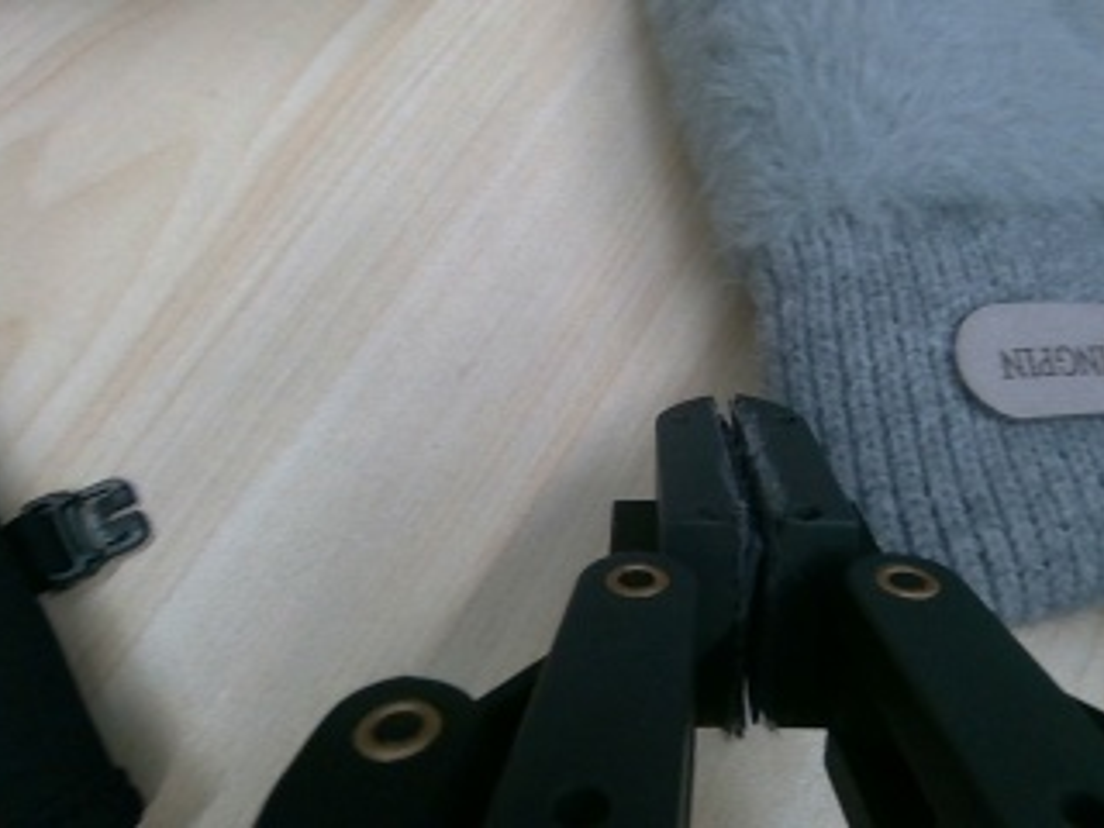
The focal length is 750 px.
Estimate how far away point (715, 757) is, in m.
0.114
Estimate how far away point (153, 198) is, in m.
0.131
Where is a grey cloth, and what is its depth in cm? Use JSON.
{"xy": [940, 156], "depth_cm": 12.8}
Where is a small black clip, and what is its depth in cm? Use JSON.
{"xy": [77, 526], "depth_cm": 10.8}
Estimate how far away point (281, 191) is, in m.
0.135
